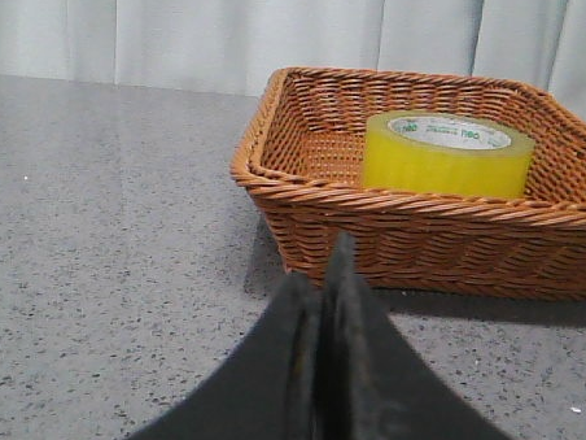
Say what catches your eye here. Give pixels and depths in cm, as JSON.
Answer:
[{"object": "brown basket", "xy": [458, 235], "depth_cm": 30.7}]

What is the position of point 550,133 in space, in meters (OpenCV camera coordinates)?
(0.201, -0.067, 0.483)

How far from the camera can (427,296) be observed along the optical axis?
34.4 centimetres

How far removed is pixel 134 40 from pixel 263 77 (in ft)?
0.522

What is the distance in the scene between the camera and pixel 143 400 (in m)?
0.259

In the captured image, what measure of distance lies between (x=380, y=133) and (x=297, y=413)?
33.0 centimetres

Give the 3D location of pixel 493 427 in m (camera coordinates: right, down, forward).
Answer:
(0.023, 0.024, 0.074)

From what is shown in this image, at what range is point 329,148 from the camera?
21.68 inches

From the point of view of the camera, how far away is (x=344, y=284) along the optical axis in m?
0.112

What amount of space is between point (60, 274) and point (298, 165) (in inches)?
7.86

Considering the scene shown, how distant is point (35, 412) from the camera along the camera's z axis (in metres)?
0.251

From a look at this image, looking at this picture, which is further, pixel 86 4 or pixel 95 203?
pixel 86 4

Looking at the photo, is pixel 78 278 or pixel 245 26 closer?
pixel 78 278

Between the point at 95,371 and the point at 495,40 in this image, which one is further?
the point at 495,40

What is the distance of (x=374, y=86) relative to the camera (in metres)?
0.591

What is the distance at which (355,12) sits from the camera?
2.397ft

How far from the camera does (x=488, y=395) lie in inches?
10.69

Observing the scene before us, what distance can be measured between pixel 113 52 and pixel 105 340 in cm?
55.5
